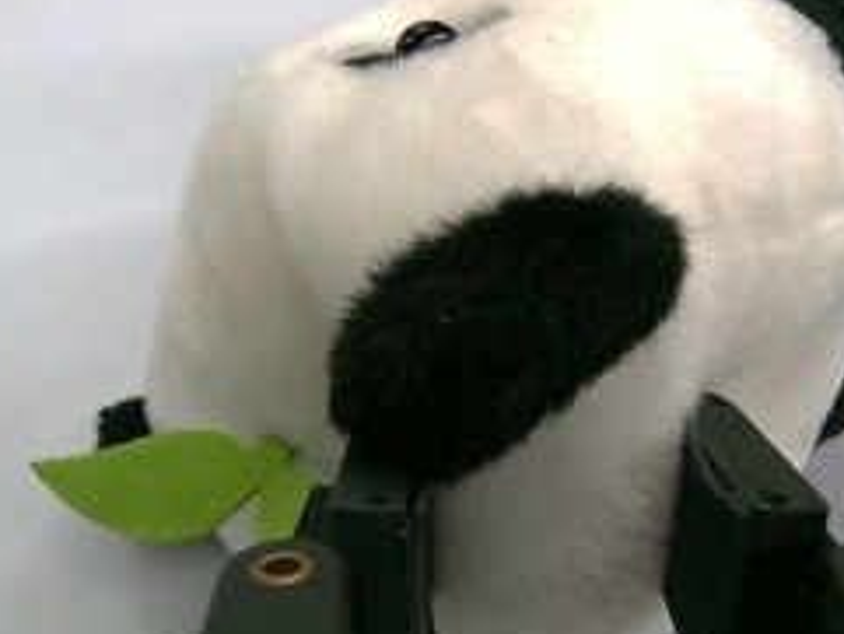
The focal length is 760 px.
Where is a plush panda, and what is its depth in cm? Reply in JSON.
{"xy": [576, 204], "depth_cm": 9.4}
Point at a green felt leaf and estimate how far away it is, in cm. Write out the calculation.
Position in the image: (159, 485)
Edges: (47, 486), (257, 486)
Size in pixels = 257 - 47 = 210 px
True size ≈ 3.4 cm
Depth = focal length * true size / size in pixels = 760 * 3.4 / 210 = 12.3 cm
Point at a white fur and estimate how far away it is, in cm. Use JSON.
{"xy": [670, 92], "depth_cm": 10.8}
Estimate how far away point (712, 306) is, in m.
0.092
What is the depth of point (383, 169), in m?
0.107
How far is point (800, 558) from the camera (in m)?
0.076
